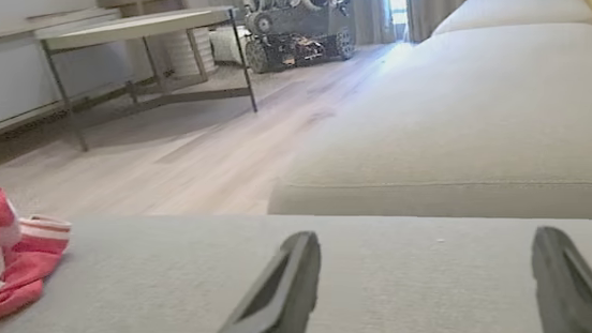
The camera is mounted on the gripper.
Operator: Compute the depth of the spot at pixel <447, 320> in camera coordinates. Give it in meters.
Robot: Its depth is about 0.31 m.
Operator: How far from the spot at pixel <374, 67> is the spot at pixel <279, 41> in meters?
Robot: About 0.72 m, straight-line.
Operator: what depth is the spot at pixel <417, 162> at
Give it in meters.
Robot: About 0.67 m from the camera.
